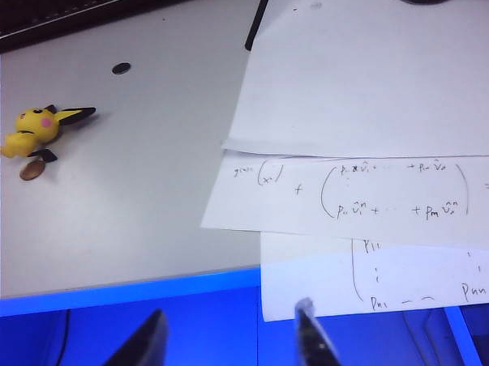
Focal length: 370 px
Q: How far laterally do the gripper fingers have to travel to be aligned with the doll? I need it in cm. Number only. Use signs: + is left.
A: 18.0
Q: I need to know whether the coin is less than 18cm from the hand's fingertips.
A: nope
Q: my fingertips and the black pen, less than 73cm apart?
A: yep
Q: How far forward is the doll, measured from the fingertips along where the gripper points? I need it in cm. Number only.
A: 21.0
